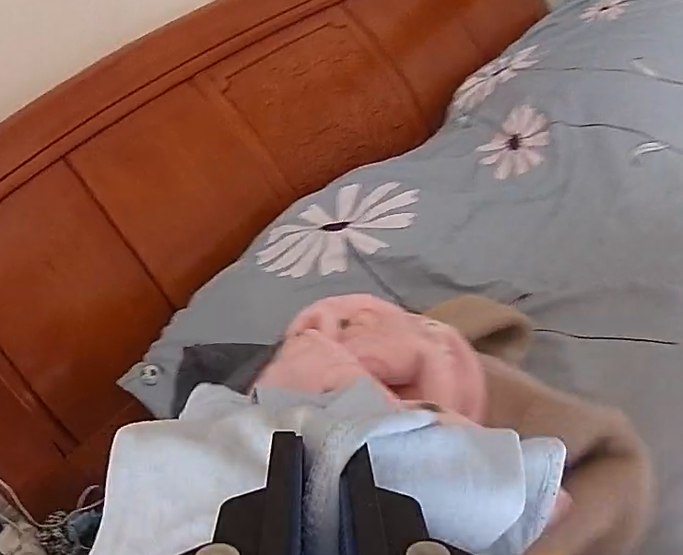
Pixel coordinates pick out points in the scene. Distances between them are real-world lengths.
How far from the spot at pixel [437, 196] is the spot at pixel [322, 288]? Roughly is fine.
About 24 cm
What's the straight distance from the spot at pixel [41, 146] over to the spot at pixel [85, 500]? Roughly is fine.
About 59 cm
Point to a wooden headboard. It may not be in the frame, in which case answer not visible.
[147, 183]
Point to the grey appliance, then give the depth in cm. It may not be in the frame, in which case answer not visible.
not visible
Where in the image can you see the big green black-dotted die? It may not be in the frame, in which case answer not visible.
not visible
